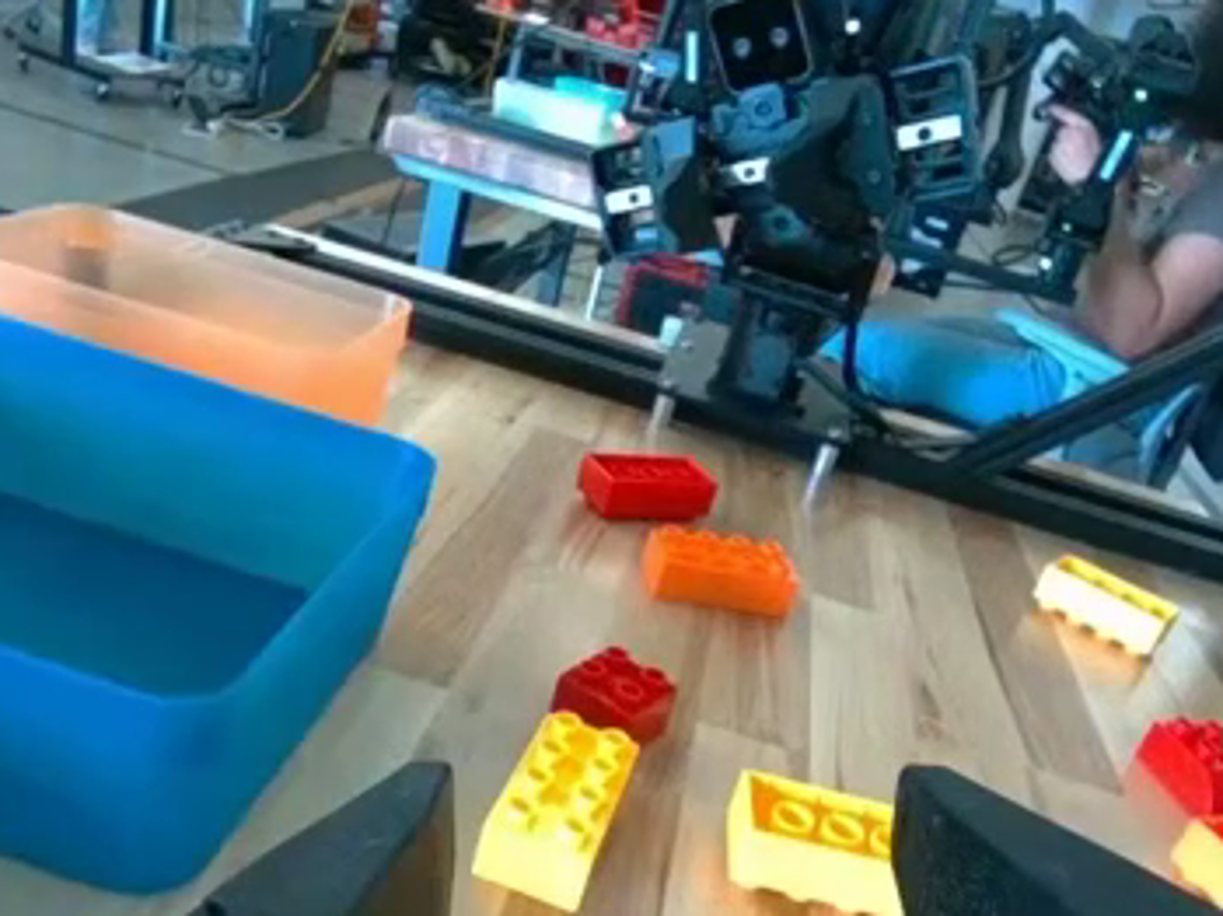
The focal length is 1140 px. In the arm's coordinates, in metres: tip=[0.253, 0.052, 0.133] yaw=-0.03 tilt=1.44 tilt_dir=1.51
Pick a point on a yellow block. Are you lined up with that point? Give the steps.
Yellow block: at (812, 844)
Going straight down, the gripper lands: below the picture
Gap right in the picture ≈ 0.086 m
Gap up in the picture ≈ 0.177 m
Picture right, in the arm's axes = (cos(yaw), sin(yaw)) = (cos(-0.03), sin(-0.03)) = (1.000, -0.030)
Picture up, in the arm's axes = (-sin(yaw), cos(yaw)) = (0.030, 1.000)
Move = gap right · picture right + gap up · picture up = 0.086 · (1.000, -0.030) + 0.177 · (0.030, 1.000) = (0.091, 0.174) m
New position = tip + move = (0.253, 0.052) + (0.091, 0.174) = (0.344, 0.226) m
Distance to move = √(0.091² + 0.174²) = 0.196 m
Lined up (within 0.02 m)? 0.196 ≥ 0.02, so no
